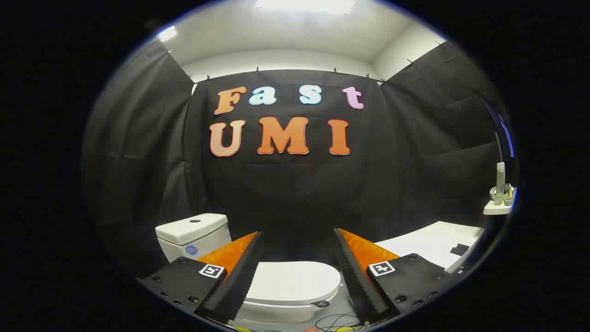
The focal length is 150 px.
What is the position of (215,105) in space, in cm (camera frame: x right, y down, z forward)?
(-75.6, -69.3, 109.5)

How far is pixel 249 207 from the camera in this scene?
103.3cm

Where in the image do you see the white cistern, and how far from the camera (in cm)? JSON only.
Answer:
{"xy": [192, 233], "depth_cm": 34.6}

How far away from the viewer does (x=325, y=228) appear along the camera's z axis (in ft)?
3.404

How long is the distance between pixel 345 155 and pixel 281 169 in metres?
0.494

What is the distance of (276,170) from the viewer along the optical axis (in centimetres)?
105.7

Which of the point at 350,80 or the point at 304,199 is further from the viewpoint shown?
the point at 350,80

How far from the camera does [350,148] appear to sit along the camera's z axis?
110.8 cm

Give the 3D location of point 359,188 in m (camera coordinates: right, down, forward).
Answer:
(0.456, 0.143, 1.081)

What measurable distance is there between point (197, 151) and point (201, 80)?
98.8 cm

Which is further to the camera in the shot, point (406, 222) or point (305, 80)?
point (305, 80)

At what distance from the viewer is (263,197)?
3.408ft

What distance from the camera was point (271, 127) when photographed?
3.552ft

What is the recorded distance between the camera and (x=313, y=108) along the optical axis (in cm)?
111.9

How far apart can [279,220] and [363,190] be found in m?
0.679

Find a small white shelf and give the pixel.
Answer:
(498, 207)

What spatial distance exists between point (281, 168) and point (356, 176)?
1.830 feet

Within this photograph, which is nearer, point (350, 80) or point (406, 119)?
point (406, 119)

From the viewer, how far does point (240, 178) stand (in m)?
1.047
